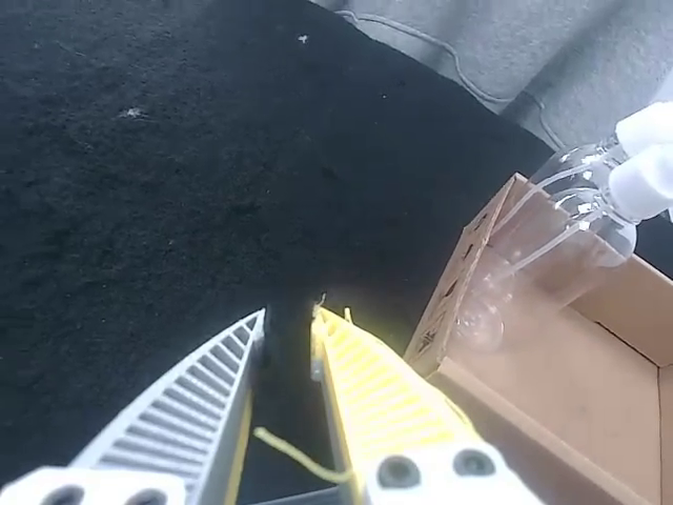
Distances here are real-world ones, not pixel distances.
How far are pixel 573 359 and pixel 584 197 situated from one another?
110 millimetres

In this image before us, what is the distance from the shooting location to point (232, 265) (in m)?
0.24

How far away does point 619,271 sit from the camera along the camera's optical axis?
280 mm

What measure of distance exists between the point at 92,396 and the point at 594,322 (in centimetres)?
29.1

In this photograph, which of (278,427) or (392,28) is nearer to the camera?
(278,427)

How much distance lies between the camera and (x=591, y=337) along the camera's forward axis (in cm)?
29.9

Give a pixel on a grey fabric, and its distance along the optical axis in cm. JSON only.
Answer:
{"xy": [505, 54], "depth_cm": 56.8}

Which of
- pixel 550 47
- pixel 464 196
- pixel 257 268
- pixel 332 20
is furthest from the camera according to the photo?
pixel 550 47

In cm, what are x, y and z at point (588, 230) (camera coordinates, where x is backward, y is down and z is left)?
(-21.7, -0.7, -11.9)

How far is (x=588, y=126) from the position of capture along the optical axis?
611 mm

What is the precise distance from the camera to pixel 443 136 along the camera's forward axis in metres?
0.39

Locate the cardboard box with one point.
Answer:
(463, 264)

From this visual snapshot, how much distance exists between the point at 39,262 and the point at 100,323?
4.0 cm

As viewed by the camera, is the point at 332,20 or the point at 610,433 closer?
the point at 610,433

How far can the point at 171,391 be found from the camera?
0.321ft

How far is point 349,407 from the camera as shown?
3.90 inches

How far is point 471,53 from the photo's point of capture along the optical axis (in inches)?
22.85

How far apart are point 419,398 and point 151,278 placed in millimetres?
161

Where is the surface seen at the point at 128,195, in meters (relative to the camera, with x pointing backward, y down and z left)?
(-0.248, -0.027, 0.102)
